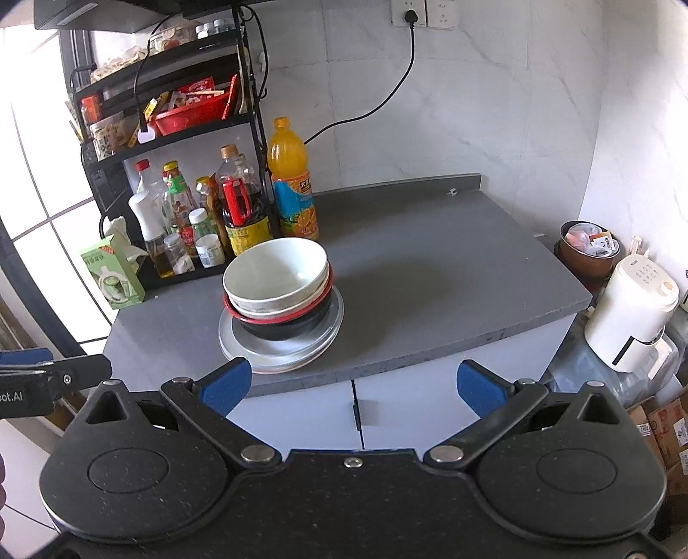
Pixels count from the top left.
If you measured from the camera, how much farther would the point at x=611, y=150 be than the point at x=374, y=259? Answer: Approximately 5.4 inches.
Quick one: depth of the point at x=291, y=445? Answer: Approximately 24.2 inches.
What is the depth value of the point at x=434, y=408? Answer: Approximately 24.5 inches.
